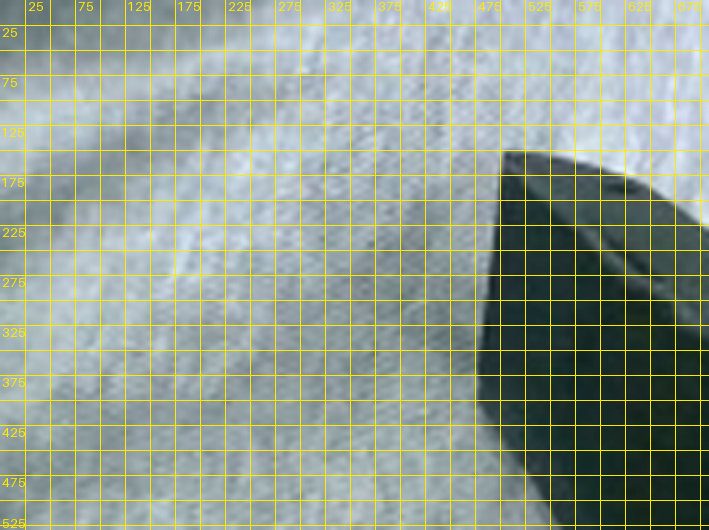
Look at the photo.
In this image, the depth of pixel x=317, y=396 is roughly 94 millimeters.
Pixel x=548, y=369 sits 89 millimeters from the camera.
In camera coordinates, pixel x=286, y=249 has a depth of 96 millimeters.
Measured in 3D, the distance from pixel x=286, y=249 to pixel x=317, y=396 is 12 millimeters.
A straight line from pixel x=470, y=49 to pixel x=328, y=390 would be 35 millimeters long.
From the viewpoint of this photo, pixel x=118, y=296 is 92 millimeters away.
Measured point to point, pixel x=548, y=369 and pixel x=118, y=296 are 33 millimeters apart.
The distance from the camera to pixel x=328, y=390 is 94 millimeters.
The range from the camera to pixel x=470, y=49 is 108 millimeters.
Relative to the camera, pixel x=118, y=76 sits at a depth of 100 millimeters.
